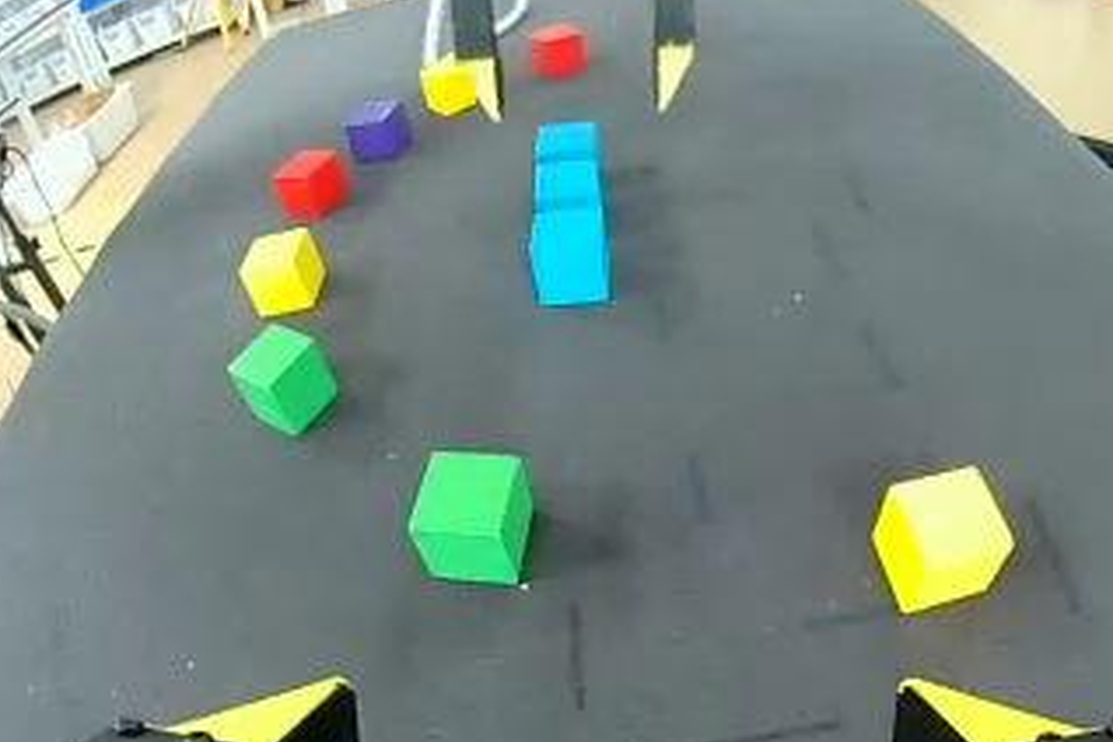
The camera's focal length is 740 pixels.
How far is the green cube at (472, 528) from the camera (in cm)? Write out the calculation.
Physical size ≈ 4.1 cm
Endpoints: (472, 453), (472, 582)
Size in pixels = 582 − 453 = 129 px
Depth = focal length × physical size / size in pixels = 740 × 4.1 / 129 = 23.5 cm
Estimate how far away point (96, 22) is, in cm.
321.2
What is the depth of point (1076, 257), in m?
0.33
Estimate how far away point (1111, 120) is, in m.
1.96
